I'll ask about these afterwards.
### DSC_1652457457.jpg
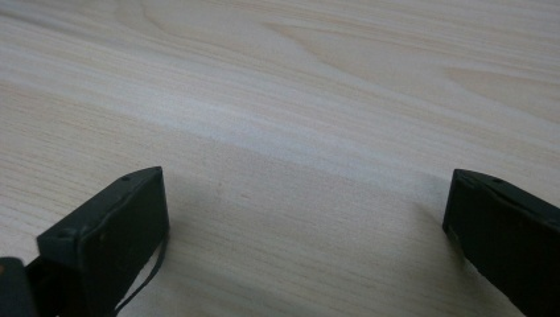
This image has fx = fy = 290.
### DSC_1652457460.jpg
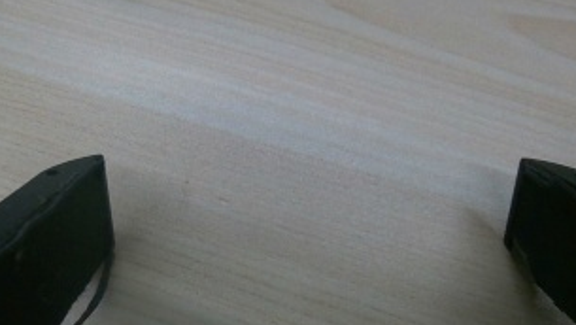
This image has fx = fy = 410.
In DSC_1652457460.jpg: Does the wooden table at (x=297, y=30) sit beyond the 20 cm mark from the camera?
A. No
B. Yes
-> A. No
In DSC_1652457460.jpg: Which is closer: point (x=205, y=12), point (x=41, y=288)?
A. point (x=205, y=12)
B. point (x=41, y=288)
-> B. point (x=41, y=288)
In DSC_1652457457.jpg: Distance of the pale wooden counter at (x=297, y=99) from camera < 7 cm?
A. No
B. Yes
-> A. No
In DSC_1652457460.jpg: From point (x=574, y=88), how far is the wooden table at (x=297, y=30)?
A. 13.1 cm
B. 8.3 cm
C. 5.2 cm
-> B. 8.3 cm
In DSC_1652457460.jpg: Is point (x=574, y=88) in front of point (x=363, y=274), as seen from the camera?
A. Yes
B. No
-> B. No
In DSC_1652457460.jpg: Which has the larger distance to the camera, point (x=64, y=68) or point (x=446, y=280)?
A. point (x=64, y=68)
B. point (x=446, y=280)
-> A. point (x=64, y=68)
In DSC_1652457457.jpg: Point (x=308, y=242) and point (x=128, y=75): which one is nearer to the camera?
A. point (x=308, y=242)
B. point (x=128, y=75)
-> A. point (x=308, y=242)
